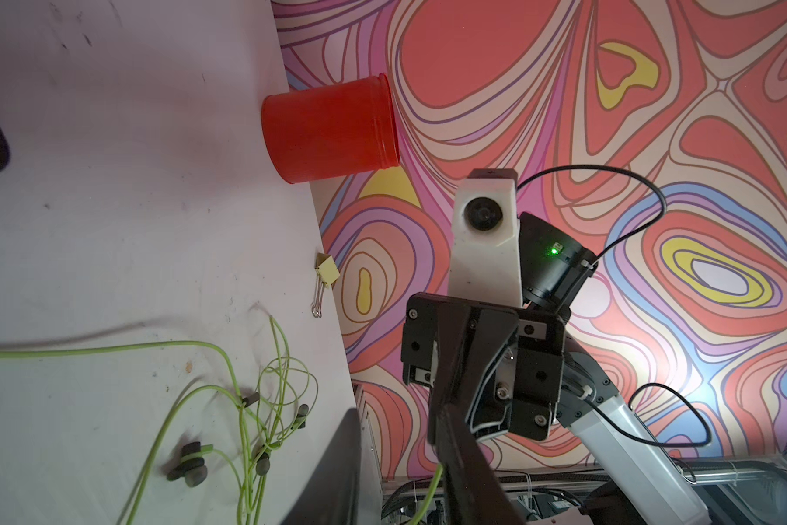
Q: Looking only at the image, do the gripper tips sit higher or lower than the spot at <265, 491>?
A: Higher.
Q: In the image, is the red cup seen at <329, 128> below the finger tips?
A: No.
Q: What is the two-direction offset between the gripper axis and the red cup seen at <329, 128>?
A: Left: 8.3 cm, then up: 6.0 cm.
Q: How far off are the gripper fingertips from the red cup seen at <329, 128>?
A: ~33.0 cm.
